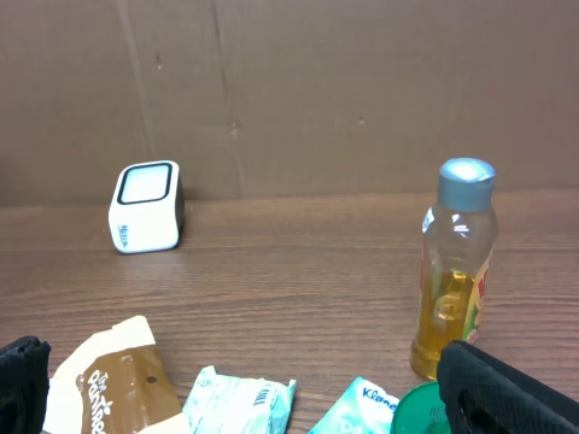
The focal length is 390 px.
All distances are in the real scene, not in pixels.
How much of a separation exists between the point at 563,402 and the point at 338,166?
21.67 inches

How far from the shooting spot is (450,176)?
25.0 cm

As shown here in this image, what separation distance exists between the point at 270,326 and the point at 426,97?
38.2 centimetres

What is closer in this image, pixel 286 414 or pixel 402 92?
pixel 286 414

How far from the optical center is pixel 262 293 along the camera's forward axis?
0.42 metres

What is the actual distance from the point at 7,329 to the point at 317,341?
32.6cm

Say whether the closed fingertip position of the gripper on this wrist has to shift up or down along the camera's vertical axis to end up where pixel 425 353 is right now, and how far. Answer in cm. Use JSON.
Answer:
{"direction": "down", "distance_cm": 6.7}

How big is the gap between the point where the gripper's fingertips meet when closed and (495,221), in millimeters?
219

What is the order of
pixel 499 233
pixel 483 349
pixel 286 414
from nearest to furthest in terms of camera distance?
pixel 286 414 → pixel 483 349 → pixel 499 233

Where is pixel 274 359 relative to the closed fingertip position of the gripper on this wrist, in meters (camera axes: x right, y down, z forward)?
(-0.004, 0.087, 0.238)

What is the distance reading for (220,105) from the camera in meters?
0.59

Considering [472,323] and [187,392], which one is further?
[187,392]

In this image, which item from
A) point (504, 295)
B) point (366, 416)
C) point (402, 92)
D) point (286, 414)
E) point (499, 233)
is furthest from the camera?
point (402, 92)

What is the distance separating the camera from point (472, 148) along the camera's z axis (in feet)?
1.89

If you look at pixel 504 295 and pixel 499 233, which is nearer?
pixel 504 295

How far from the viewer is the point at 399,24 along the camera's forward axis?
1.694ft

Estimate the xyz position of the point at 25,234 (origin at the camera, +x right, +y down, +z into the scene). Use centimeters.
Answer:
(-42.7, 2.8, 59.4)

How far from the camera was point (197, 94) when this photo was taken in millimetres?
584

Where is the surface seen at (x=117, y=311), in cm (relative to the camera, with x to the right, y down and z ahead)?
(-18.5, 10.2, 40.4)

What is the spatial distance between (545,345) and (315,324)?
0.18 metres

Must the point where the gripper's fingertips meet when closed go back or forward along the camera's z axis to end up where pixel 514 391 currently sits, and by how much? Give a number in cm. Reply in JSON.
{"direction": "back", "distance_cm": 2.1}

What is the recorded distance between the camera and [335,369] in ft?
1.05

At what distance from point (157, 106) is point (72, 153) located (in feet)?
0.62

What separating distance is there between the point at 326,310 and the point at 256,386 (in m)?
0.12

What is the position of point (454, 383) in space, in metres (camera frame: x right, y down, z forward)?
(0.037, 0.038, 0.092)

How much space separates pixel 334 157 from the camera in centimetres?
60.3

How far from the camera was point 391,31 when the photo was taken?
1.708ft
